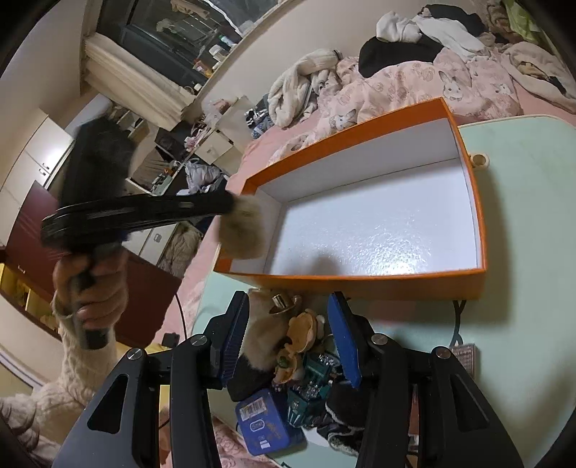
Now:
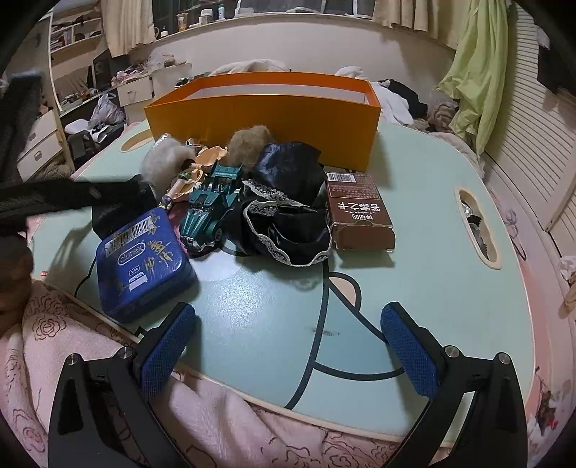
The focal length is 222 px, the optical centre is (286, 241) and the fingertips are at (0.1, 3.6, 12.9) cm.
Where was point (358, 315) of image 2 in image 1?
out of view
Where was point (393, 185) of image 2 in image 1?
[515, 313]
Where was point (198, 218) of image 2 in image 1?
[295, 415]
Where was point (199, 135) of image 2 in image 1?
[285, 289]
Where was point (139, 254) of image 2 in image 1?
[262, 428]
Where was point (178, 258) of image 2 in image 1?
[285, 439]
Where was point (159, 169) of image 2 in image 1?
[260, 357]
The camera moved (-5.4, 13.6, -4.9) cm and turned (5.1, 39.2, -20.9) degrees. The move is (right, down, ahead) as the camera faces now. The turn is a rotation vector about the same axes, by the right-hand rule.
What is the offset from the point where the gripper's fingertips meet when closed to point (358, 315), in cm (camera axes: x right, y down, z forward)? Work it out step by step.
Match in image 1: out of view, so can't triangulate
Estimated depth ≈ 11.0 cm
Right of the camera ≈ 3.8 cm
Down from the camera ≈ 3.9 cm
From the fingertips = (right, down, depth) − fingertips = (3.8, 3.9, 11.0) − (0.1, 3.6, 12.9) = (3.7, 0.3, -1.9) cm
Between the fingers? maybe
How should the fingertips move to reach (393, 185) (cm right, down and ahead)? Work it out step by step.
Match in image 1: (515, 313)
Lens distortion: too large to triangulate
Estimated depth ≈ 17.9 cm
Right of the camera ≈ 9.6 cm
Down from the camera ≈ -5.1 cm
From the fingertips = (right, down, depth) − fingertips = (9.6, -5.1, 17.9) − (0.1, 3.6, 12.9) = (9.5, -8.7, 5.0) cm
Between the fingers? no
